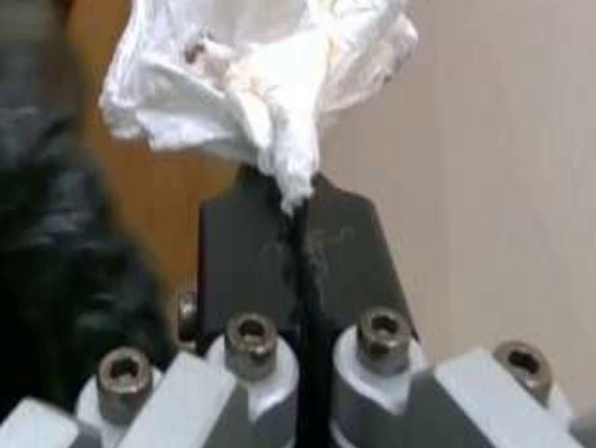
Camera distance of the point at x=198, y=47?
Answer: about 12.6 cm
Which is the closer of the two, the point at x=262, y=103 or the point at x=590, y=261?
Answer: the point at x=262, y=103
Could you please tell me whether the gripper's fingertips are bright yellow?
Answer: No, they are black.
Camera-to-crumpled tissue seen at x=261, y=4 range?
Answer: about 12.4 cm
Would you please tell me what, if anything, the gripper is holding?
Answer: The gripper is pinching a thin, crumpled white item that looks like tissue or plastic.
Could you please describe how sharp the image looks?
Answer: The image is rather soft and low in resolution, with a blurry background.
